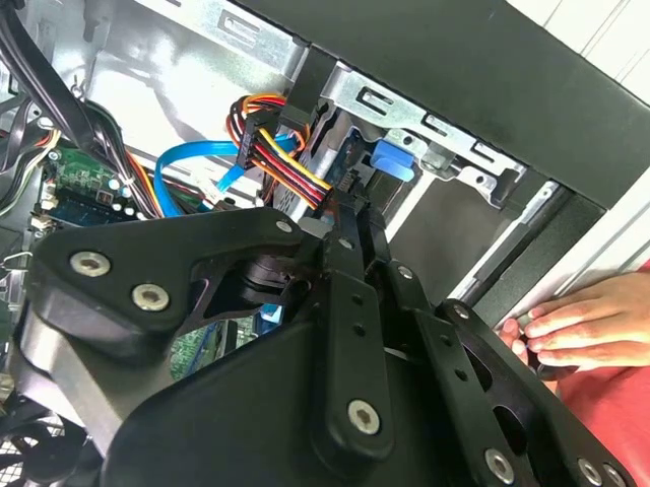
<question>Give the depth of pixel (220, 169) relative to the camera. Reply in plain English.</question>
<answer>From the viewpoint of this photo, pixel (220, 169) is 32.2 cm away.</answer>
<question>Tell me the distance from the viewpoint to pixel (615, 257). Reply in plain English.</question>
<answer>The camera sees pixel (615, 257) at a depth of 40.8 cm.</answer>
<question>Give the depth of pixel (504, 374) relative to the camera. Reply in plain English.</question>
<answer>The distance from the camera to pixel (504, 374) is 10.4 cm.</answer>
<question>Quick one: depth of pixel (149, 411)? Reply in plain English.</question>
<answer>From the viewpoint of this photo, pixel (149, 411) is 5.9 cm away.</answer>
<question>Compare the depth of pixel (203, 124) and pixel (306, 15). Which is farther? Reply in plain English.</question>
<answer>Comparing pixel (203, 124) with pixel (306, 15), the object at greater depth is pixel (203, 124).</answer>
<question>In the actual world, pixel (203, 124) is how far from pixel (615, 257)? Reply in plain English.</question>
<answer>The segment joining pixel (203, 124) and pixel (615, 257) has a length of 41.8 cm.</answer>
<question>What's the distance from my viewpoint to pixel (118, 37)? Reply in plain English.</question>
<answer>The camera sees pixel (118, 37) at a depth of 26.4 cm.</answer>
<question>Tell me the distance between pixel (149, 411) and pixel (504, 374). Reply in plain English.</question>
<answer>The distance from pixel (149, 411) to pixel (504, 374) is 8.6 cm.</answer>
